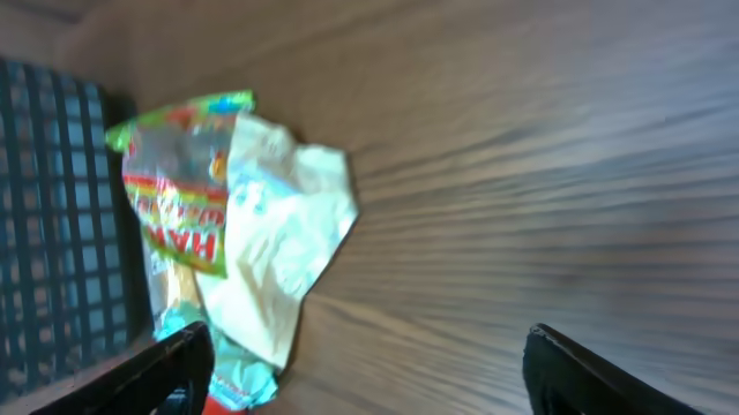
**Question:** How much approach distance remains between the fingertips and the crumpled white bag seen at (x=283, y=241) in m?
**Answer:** 0.17 meters

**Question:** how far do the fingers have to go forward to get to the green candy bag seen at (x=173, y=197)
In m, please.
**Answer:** 0.19 meters

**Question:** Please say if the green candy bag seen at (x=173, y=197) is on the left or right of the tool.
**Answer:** left

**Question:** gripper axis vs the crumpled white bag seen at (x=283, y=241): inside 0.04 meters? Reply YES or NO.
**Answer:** NO

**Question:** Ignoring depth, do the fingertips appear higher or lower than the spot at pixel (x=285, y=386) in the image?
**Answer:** higher

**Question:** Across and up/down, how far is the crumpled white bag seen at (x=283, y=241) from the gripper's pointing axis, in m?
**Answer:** 0.06 meters left, 0.07 meters down

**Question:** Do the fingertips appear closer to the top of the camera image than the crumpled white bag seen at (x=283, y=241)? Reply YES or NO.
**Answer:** NO

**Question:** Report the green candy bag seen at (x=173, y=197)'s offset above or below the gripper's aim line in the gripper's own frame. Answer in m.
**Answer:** 0.04 meters down

